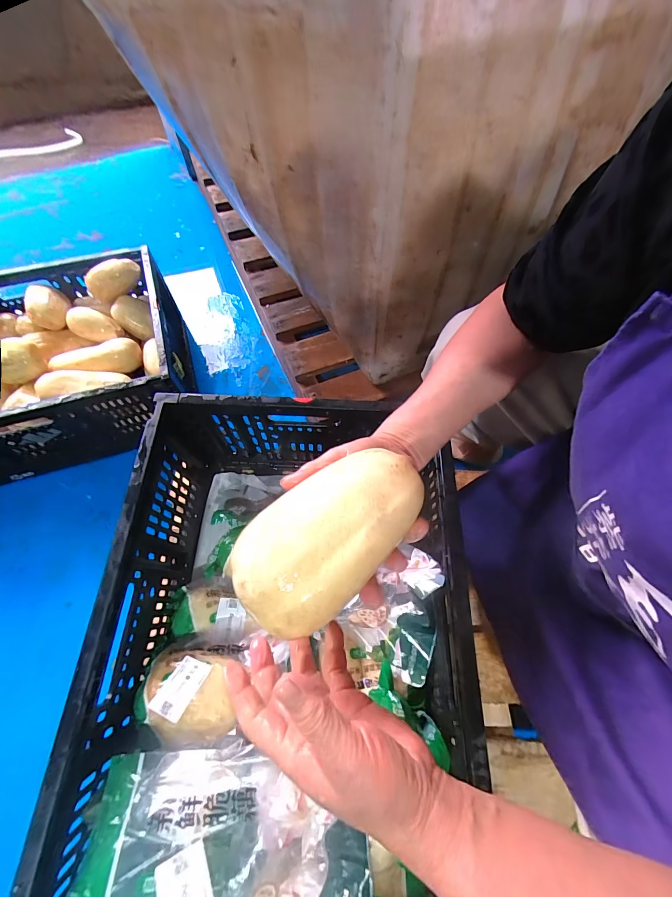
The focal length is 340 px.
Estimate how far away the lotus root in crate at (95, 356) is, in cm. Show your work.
Endpoints: (50, 358), (142, 364)
Real span ≈ 20.1 cm
Apparent span = √((142 − 50)² + (364 − 358)²) = 92 px
Depth = focal length × real span ÷ apparent span = 340 × 20.1 ÷ 92 = 74.3 cm
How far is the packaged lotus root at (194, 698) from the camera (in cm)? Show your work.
Endpoints: (186, 649), (186, 746)
Real span ≈ 11.6 cm
Apparent span = 746 − 649 = 97 px
Depth = focal length × real span ÷ apparent span = 340 × 11.6 ÷ 97 = 40.7 cm
